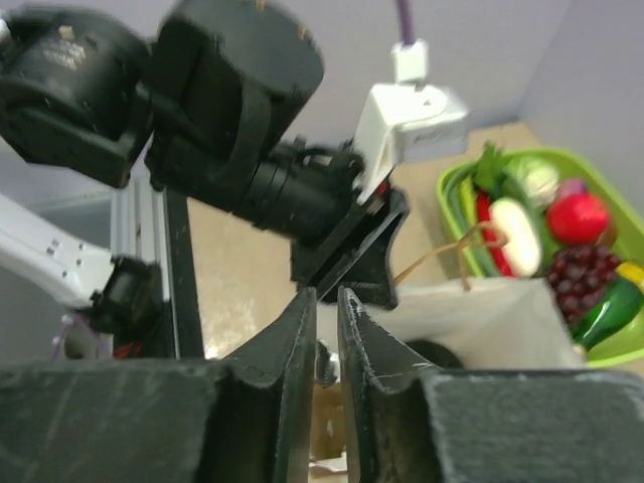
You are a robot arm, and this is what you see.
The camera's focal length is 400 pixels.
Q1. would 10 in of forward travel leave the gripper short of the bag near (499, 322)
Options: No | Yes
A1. No

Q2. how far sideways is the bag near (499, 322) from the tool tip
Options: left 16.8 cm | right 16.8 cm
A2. right 16.8 cm

